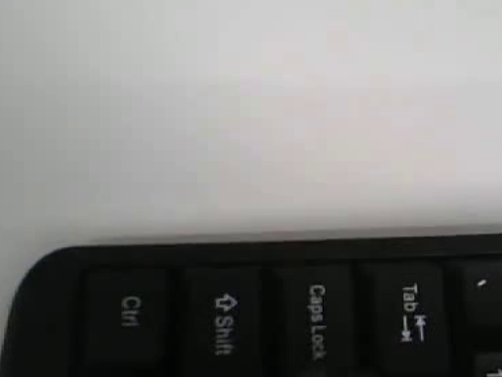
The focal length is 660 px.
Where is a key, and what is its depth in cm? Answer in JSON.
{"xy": [127, 300], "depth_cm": 13.4}
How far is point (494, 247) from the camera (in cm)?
14.3
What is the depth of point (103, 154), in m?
0.160
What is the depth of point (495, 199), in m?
0.166
